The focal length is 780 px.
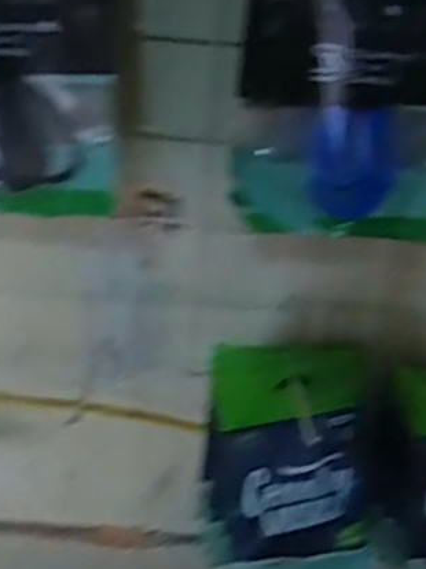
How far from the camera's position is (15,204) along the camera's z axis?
402 mm

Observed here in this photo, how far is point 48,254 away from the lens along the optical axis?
0.519 m

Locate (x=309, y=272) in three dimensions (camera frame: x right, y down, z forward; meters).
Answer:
(0.066, -0.008, 0.538)

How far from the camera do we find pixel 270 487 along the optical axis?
483mm

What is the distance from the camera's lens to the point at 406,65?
381mm

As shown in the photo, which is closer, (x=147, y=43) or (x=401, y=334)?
(x=147, y=43)

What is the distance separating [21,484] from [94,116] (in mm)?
360

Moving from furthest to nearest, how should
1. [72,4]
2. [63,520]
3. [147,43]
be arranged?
1. [63,520]
2. [147,43]
3. [72,4]

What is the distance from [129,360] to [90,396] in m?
0.043

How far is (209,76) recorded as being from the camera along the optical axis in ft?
1.501

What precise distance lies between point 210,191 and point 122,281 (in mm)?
88

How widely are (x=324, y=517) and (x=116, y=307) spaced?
19.4cm

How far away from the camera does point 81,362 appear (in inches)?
21.68

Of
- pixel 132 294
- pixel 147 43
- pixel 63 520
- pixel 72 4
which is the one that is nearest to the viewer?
pixel 72 4

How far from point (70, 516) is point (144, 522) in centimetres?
6.2

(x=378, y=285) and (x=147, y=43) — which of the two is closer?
(x=147, y=43)

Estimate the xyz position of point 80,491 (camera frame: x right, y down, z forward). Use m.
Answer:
(-0.107, 0.167, 0.638)

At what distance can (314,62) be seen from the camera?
0.374 metres

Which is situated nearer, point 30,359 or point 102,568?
point 30,359

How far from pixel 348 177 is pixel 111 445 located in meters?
0.312

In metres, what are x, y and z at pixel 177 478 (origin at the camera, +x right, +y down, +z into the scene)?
(-0.027, 0.152, 0.617)

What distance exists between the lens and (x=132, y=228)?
0.510 m

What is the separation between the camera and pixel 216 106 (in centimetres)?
46.5
